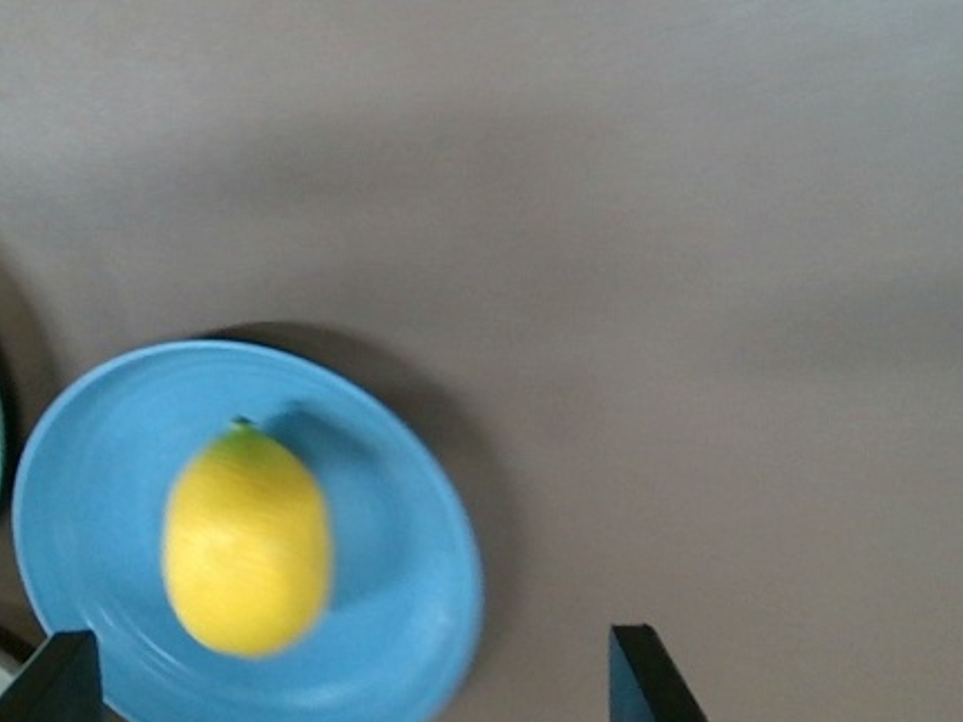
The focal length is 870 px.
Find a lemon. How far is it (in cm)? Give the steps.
Pixel: (246, 539)
Endpoints: (246, 421), (246, 658)
Size in the image = 658 - 421 = 237 px
Actual size: about 8.8 cm
Distance = focal length * actual size / size in the image = 870 * 8.8 / 237 = 32.3 cm
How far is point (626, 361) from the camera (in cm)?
32.5
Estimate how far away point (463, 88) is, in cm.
30.9
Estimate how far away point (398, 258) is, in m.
0.331
